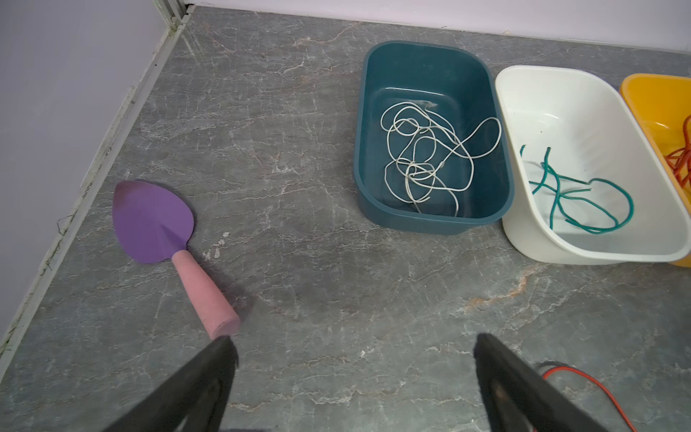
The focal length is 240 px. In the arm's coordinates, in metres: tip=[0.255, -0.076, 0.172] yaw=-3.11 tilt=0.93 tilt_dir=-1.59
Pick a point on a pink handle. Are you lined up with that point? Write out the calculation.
Pink handle: pixel (217, 314)
Where the gripper would land if it went straight down: (334, 347)
Error right in the picture: about -0.105 m
Error up in the picture: about 0.024 m
Picture right, in the arm's axes = (cos(yaw), sin(yaw)) = (cos(-3.11), sin(-3.11)) = (-1.000, -0.032)
Picture up, in the arm's axes = (-sin(yaw), cos(yaw)) = (0.032, -1.000)
Move = error right * picture right + error up * picture up = -0.105 * (-1.000, -0.032) + 0.024 * (0.032, -1.000) = (0.106, -0.021) m
Target = tip + move = (0.255, -0.076) + (0.106, -0.021) = (0.361, -0.097) m
Length of the move = sqrt(0.106^2 + (-0.021)^2) = 0.108 m
Lined up (within 0.02 m)? 0.108 >= 0.02, so no
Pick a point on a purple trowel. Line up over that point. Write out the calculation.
Purple trowel: pixel (152, 216)
Where the gripper would land if it went straight down: (334, 347)
Error right in the picture: about -0.209 m
Error up in the picture: about 0.123 m
Picture right, in the arm's axes = (cos(yaw), sin(yaw)) = (cos(-3.11), sin(-3.11)) = (-1.000, -0.032)
Picture up, in the arm's axes = (-sin(yaw), cos(yaw)) = (0.032, -1.000)
Move = error right * picture right + error up * picture up = -0.209 * (-1.000, -0.032) + 0.123 * (0.032, -1.000) = (0.213, -0.116) m
Target = tip + move = (0.255, -0.076) + (0.213, -0.116) = (0.468, -0.192) m
Length of the move = sqrt(0.213^2 + (-0.116)^2) = 0.243 m
Lined up already (within 0.02 m)? 0.243 >= 0.02, so no
